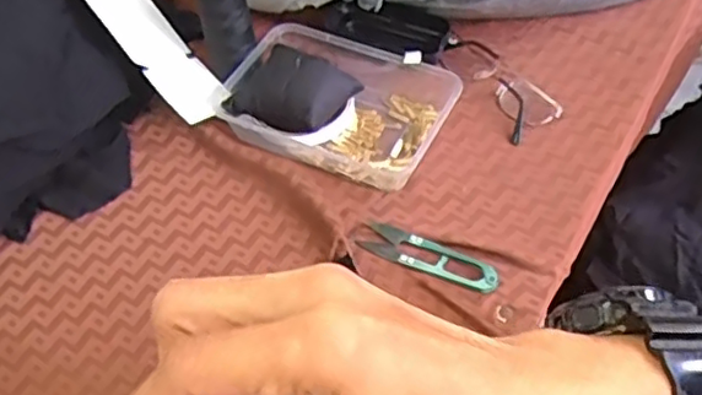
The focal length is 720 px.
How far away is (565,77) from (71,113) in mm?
402

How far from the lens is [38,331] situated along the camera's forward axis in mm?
493

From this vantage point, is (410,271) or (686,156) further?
(686,156)

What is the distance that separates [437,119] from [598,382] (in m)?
0.361

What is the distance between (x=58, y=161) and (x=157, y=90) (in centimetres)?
9.2

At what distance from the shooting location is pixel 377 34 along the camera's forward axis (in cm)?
65.7

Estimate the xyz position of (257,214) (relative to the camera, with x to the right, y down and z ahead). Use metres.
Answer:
(-0.071, 0.012, 0.544)

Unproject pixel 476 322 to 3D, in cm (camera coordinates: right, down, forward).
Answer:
(8.2, 8.1, 47.2)

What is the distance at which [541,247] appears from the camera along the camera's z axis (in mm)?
514

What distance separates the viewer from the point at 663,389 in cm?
23.7

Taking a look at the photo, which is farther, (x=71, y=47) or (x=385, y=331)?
(x=71, y=47)

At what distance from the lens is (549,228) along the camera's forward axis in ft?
1.712

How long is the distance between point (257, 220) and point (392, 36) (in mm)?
226

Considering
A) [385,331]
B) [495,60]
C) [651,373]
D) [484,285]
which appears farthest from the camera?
[495,60]

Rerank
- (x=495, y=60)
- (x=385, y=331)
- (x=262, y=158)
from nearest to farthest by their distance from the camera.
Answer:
1. (x=385, y=331)
2. (x=262, y=158)
3. (x=495, y=60)

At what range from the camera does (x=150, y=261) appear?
52.4 cm

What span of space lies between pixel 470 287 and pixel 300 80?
0.204 m

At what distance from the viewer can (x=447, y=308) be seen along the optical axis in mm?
481

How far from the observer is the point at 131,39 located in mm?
578

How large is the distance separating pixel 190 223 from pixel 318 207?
9.9 cm

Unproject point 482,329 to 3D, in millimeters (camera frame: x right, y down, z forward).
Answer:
(86, 86, 470)

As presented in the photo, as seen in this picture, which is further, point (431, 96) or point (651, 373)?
point (431, 96)

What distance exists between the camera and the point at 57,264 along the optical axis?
527mm
